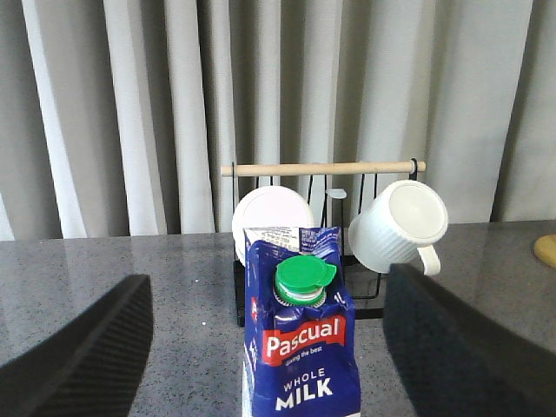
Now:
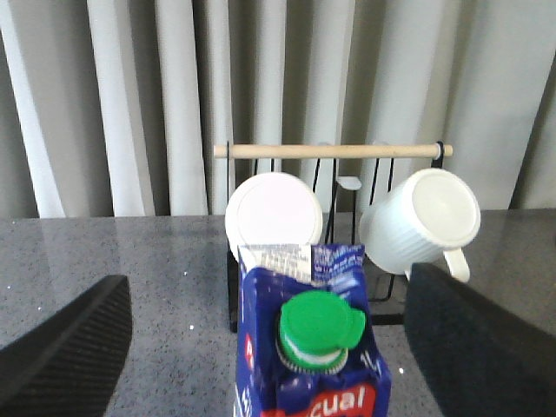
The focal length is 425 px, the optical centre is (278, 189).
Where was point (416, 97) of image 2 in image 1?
[397, 123]
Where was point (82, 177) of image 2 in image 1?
[103, 200]
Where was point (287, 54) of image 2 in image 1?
[282, 88]
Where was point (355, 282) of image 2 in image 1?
[331, 250]
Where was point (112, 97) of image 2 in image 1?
[131, 129]
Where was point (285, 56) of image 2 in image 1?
[281, 90]
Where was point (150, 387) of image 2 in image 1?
[170, 370]
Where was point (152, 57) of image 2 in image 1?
[166, 94]
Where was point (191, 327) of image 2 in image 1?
[203, 323]
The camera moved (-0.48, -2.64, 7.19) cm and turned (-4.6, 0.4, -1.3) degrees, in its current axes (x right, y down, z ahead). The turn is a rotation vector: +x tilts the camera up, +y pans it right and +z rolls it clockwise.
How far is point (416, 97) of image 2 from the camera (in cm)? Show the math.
Same point in image 1: (397, 123)
Lens distortion: small
Without the rotation = (397, 123) rotated by (4.6, -0.4, 1.3) degrees = (398, 90)
Disparity in x = 398 − 416 = -18 px
Pixels from centre = 398 − 278 = 120 px
Depth = (focal length × move right − pixels from centre × move ahead) ÷ disparity = (425 × (-0.48) − 120 × 7.19) ÷ (-18) = (-204 − 862.8) ÷ (-18) = -1066.8 ÷ (-18) = 59.3 cm
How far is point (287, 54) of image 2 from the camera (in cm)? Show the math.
Same point in image 1: (282, 88)
Lens distortion: small
Without the rotation = (282, 88) rotated by (4.6, -0.4, 1.3) degrees = (282, 51)
Disparity in x = 282 − 287 = -5 px, too small to triangulate
Depth ≈ 57.1 cm
